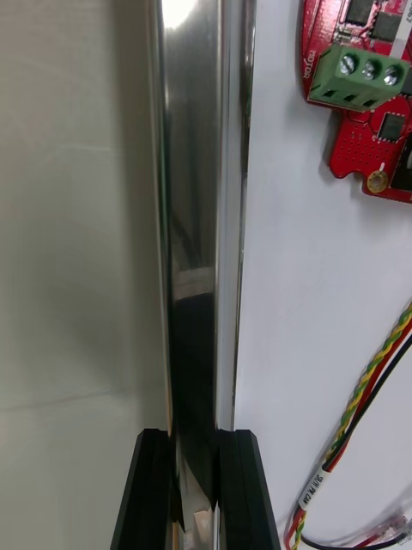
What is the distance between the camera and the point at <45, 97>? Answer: 7.5 cm or so.
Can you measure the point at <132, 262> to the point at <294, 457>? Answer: They're about 11.0 cm apart.
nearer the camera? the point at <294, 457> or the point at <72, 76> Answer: Looks like the point at <72, 76>.
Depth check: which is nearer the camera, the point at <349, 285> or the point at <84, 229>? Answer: That's the point at <84, 229>.
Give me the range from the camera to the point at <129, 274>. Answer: Looks like 9.4 cm.
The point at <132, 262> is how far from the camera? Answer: Its depth is about 9.3 cm.
